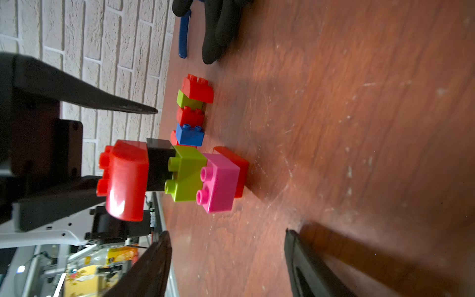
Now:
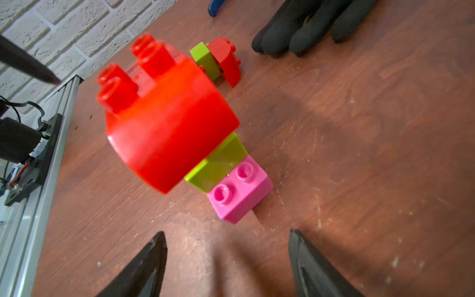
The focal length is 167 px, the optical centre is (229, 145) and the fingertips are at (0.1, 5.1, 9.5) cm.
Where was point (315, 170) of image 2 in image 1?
[274, 130]
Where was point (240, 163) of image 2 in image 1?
[201, 169]
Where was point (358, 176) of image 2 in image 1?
[302, 112]
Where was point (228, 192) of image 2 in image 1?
[203, 193]
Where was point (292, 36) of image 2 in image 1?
[215, 34]
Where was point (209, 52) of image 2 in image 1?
[183, 93]
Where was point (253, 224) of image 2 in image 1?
[254, 201]
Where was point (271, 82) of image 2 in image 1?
[229, 78]
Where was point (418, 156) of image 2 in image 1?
[338, 54]
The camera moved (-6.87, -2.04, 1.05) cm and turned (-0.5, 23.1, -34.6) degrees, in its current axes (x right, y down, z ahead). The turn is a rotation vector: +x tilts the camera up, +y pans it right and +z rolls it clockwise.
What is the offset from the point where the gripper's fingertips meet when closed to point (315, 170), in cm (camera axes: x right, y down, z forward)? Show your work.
Same point in image 1: (274, 130)
Lens distortion: small
Without the rotation = (274, 130) rotated by (0.5, -23.1, 34.6) degrees = (210, 137)
Parallax in x = 210 - 315 = -105 px
Pixels from centre = 210 - 229 = -19 px
Depth = (focal length * move right - pixels from centre * move ahead) / parallax = (167 * (-6.87) - (-19) * 1.05) / (-105) = (-1147.29 - (-19.95)) / (-105) = -1127.34 / (-105) = 10.7 cm
Right of the camera = (x - centre x) * depth / focal length = (315 - 229) * 10.7 / 167 = 5.5 cm
Down from the camera = (y - centre y) * depth / focal length = (170 - 145) * 10.7 / 167 = 1.6 cm
Offset = (right, down, depth) - fingertips = (5.5, 1.6, 10.7) - (0.1, 5.1, 9.5) = (5.4, -3.5, 1.2) cm
Between the fingers? no
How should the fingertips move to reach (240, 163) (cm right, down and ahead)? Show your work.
Same point in image 1: (201, 169)
Lens distortion: small
Without the rotation = (201, 169) rotated by (0.5, -23.1, 34.6) degrees = (116, 126)
Parallax in x = 116 - 240 = -124 px
Pixels from centre = 116 - 229 = -113 px
Depth = (focal length * move right - pixels from centre * move ahead) / parallax = (167 * (-6.87) - (-113) * 1.05) / (-124) = (-1147.29 - (-118.65)) / (-124) = -1028.64 / (-124) = 8.3 cm
Right of the camera = (x - centre x) * depth / focal length = (240 - 229) * 8.3 / 167 = 0.5 cm
Down from the camera = (y - centre y) * depth / focal length = (163 - 145) * 8.3 / 167 = 0.9 cm
Offset = (right, down, depth) - fingertips = (0.5, 0.9, 8.3) - (0.1, 5.1, 9.5) = (0.4, -4.2, -1.2) cm
Between the fingers? no
